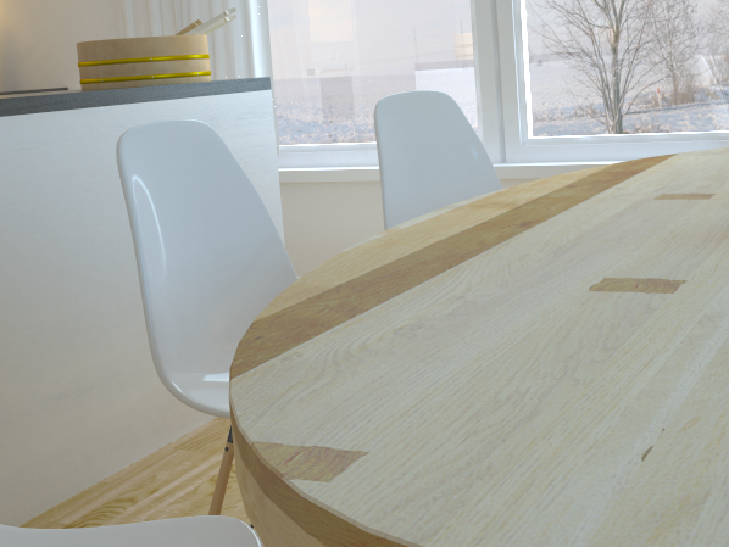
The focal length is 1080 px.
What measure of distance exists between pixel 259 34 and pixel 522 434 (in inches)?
155

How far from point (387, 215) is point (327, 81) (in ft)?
7.46

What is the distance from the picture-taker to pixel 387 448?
28.2 inches

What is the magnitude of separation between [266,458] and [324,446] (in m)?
0.04

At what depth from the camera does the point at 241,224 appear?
196 cm

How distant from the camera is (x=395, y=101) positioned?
8.09 feet

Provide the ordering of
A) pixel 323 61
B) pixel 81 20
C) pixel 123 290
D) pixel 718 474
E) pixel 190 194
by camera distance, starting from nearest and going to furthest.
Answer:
pixel 718 474 → pixel 190 194 → pixel 123 290 → pixel 323 61 → pixel 81 20

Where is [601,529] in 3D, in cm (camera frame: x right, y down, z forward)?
(12, 13, 57)

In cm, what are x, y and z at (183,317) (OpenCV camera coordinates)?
(-29, 7, 179)

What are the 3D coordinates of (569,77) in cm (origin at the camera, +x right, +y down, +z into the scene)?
(78, -75, 402)

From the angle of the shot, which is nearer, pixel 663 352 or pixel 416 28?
pixel 663 352

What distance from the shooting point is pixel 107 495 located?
267cm

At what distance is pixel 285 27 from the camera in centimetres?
457

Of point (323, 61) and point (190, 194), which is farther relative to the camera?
point (323, 61)

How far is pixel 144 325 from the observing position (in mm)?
2880

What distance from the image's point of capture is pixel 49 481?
261 cm

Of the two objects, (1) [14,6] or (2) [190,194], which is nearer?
(2) [190,194]

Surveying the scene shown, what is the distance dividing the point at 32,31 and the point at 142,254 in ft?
12.4

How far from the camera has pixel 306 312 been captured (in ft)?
3.68

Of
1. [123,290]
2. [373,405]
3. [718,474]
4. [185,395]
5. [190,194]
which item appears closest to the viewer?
[718,474]

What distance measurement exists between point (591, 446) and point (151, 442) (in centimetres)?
237

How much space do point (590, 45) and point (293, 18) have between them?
131cm

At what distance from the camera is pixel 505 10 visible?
4049mm
